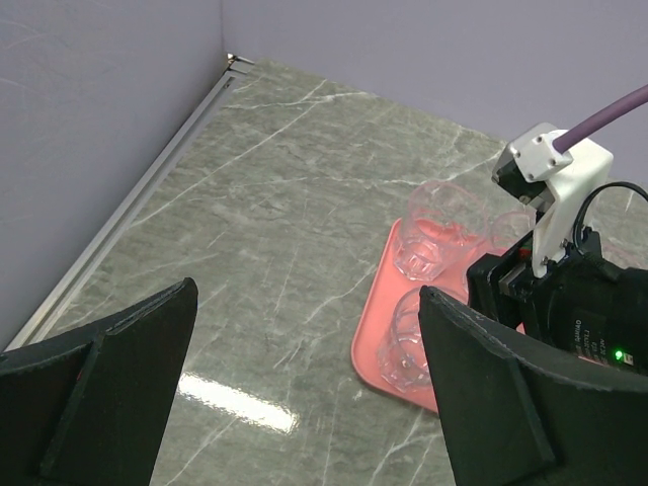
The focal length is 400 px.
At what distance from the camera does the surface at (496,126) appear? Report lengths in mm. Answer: approx. 612 millimeters
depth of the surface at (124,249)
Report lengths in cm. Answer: approx. 43.0 centimeters
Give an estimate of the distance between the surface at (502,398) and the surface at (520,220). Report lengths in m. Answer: approx. 0.514 meters
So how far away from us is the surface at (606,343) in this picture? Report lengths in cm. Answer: approx. 20.7 centimeters
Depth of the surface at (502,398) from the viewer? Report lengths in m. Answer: approx. 0.080 meters
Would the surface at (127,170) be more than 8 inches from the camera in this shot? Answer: yep
